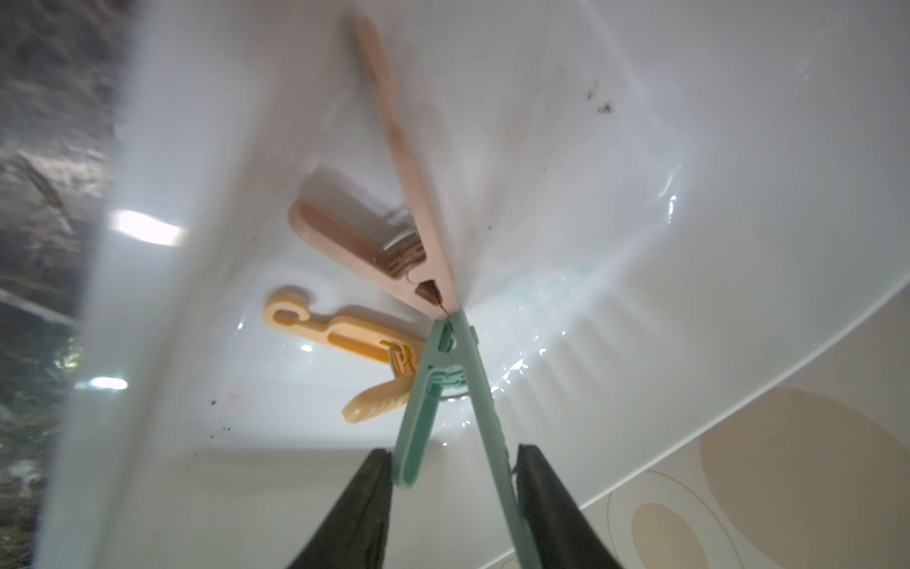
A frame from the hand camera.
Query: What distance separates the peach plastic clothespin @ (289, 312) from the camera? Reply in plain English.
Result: About 10.3 centimeters.
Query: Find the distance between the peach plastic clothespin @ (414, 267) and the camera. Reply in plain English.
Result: Roughly 9.3 centimeters from the viewpoint.
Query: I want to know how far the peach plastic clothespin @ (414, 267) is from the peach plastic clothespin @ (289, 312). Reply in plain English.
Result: Roughly 4.5 centimeters in a straight line.
